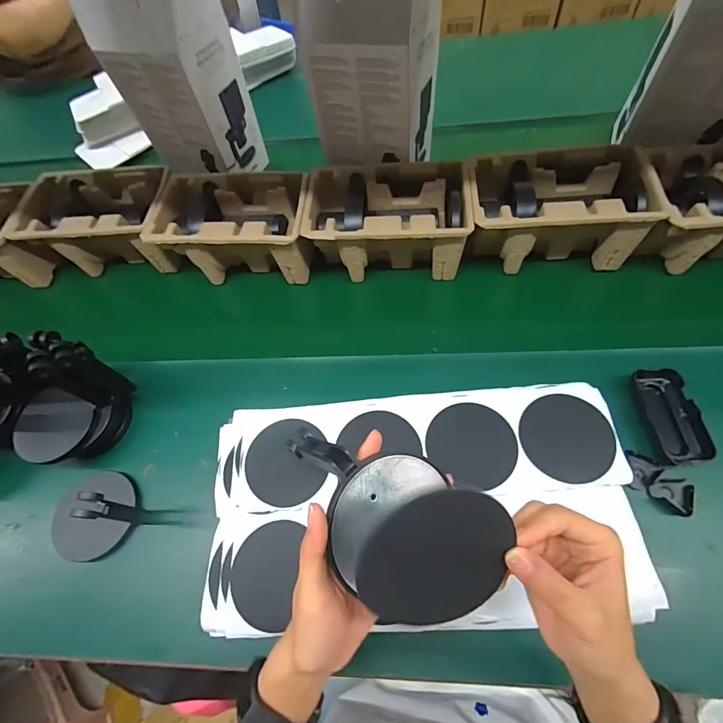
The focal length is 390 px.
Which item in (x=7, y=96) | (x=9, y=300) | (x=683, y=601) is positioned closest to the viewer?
(x=683, y=601)

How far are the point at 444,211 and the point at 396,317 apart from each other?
0.173 m

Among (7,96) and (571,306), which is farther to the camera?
(7,96)

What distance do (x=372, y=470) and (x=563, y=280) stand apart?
47.2cm

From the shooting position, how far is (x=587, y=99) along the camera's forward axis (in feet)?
2.679

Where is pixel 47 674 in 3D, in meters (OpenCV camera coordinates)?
(-0.736, 0.734, 0.906)

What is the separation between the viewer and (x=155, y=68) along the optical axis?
0.578 metres

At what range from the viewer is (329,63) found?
1.730 feet

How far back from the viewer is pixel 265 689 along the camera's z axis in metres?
0.266

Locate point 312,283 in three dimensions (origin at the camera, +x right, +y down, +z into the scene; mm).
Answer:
(-79, -125, 618)

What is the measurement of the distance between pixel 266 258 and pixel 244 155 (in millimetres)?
238

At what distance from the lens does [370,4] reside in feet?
1.743

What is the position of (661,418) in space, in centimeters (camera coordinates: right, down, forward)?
(35.0, 6.7, 45.0)

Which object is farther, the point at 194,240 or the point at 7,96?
the point at 7,96

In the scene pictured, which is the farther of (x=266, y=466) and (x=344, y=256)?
(x=344, y=256)

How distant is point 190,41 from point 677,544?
0.857m

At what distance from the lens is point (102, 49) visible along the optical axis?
1.839ft

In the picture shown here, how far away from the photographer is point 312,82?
1.818 feet

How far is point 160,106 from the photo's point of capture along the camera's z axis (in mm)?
625

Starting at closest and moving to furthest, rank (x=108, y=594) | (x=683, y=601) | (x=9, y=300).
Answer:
(x=683, y=601) → (x=108, y=594) → (x=9, y=300)

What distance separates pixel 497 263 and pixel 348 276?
0.227 meters

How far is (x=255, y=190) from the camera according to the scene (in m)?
0.602

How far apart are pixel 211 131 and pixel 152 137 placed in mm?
145
